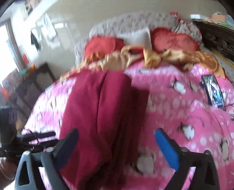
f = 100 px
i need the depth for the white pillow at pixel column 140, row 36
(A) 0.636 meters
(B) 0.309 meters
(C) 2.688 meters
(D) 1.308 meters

(A)

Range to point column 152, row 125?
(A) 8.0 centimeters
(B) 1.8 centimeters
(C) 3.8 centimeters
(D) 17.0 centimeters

(D)

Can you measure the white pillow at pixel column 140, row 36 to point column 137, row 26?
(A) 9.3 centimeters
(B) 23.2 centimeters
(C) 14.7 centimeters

(C)

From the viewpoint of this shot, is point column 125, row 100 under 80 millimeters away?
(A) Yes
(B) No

(B)

